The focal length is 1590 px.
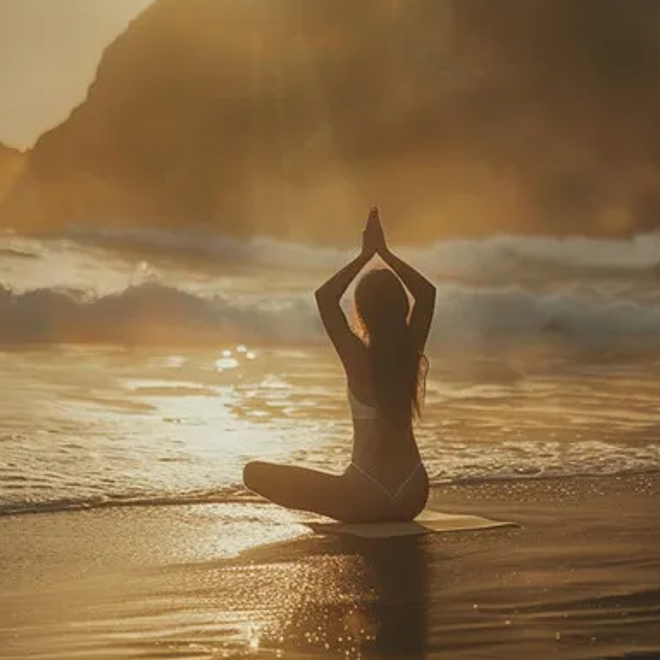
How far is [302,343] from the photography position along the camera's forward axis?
1193 inches

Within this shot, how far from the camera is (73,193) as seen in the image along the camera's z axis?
203ft

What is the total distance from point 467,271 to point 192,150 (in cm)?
1706

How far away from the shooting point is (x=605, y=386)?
62.8 ft

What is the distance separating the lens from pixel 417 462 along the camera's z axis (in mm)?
9364

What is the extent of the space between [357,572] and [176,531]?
158 cm

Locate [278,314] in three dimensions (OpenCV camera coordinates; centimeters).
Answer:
(-108, -32, 3328)

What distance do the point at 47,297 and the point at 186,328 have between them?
9.59 feet

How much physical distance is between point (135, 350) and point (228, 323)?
24.8 feet

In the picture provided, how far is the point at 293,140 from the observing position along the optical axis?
169 ft

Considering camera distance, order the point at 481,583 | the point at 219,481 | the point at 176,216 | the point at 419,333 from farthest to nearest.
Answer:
the point at 176,216
the point at 219,481
the point at 419,333
the point at 481,583

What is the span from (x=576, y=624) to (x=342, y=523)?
296cm

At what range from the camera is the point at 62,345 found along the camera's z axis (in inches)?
1002

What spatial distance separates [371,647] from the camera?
620 cm

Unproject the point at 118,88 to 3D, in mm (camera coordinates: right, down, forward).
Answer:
(-8935, -10165, 67217)

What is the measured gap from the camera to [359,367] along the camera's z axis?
905cm

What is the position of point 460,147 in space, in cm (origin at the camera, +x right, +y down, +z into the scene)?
(385, -537, 4720)

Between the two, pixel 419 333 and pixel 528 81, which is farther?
pixel 528 81

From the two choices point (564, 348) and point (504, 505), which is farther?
point (564, 348)

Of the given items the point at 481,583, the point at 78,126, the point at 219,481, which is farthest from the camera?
the point at 78,126

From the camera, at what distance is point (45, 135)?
225 ft

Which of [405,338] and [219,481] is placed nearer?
[405,338]

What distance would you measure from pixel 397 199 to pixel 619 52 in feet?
25.9
